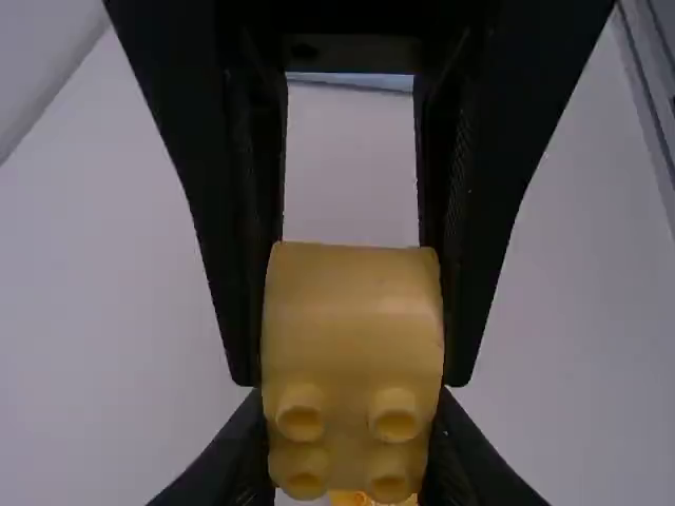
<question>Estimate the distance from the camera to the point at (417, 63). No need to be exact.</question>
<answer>0.10 meters.</answer>
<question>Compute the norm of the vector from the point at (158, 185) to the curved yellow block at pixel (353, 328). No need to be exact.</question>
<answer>0.40 meters.</answer>
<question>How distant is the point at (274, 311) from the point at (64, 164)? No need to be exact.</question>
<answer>0.47 meters.</answer>
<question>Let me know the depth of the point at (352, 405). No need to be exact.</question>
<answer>0.07 meters.</answer>
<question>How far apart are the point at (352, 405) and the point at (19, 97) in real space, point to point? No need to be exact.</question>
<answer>0.58 meters.</answer>
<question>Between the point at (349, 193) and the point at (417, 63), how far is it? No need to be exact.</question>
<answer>0.30 meters.</answer>
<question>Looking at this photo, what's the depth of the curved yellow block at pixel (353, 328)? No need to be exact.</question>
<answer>0.07 meters.</answer>
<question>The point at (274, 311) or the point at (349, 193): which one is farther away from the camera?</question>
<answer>The point at (349, 193).</answer>
